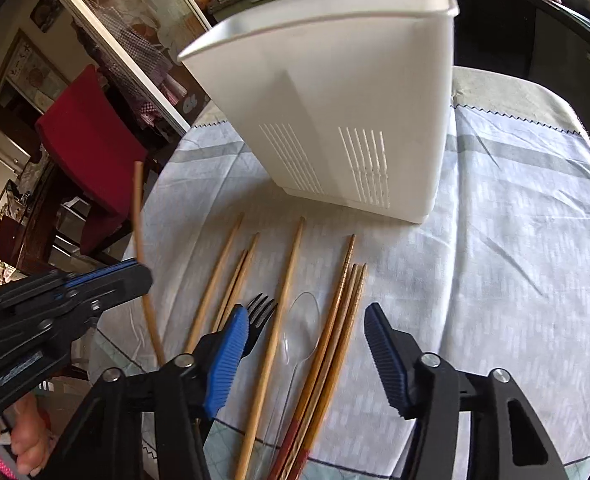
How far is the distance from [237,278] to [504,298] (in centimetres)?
21.4

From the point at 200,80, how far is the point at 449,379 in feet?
0.59

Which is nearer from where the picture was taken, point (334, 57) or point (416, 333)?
point (334, 57)

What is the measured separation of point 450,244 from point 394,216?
0.05 m

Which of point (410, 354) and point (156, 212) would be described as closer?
point (410, 354)

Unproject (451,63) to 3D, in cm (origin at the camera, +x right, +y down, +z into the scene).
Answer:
(5.8, -6.7, 6.6)

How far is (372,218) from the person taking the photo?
19.6 centimetres

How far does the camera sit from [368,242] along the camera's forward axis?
0.623 ft

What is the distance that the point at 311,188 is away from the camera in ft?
0.67

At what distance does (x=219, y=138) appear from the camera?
328 mm

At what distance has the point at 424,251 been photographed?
0.17m

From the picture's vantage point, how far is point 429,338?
0.476 ft

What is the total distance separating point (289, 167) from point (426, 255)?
119mm

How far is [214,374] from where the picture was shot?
72 millimetres

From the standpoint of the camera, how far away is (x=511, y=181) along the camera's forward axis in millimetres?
160

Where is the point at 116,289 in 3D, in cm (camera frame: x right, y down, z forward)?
(-9.2, 2.4, 10.8)
